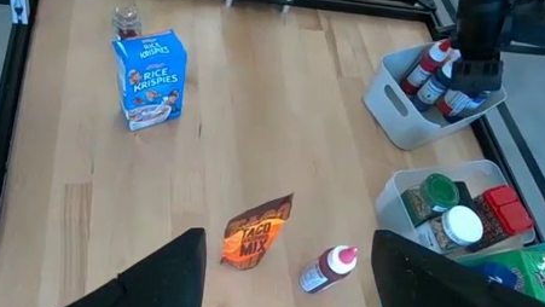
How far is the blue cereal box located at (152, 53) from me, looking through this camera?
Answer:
17.2 inches
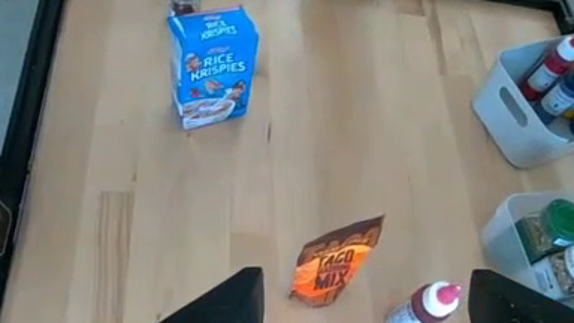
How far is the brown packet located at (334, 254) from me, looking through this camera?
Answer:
16.3 inches
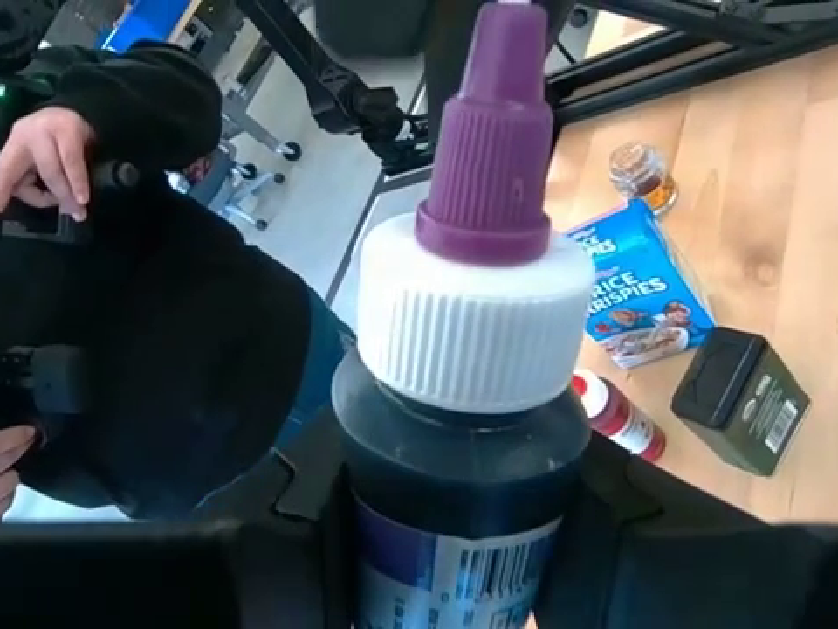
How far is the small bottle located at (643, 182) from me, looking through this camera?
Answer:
18.4 inches
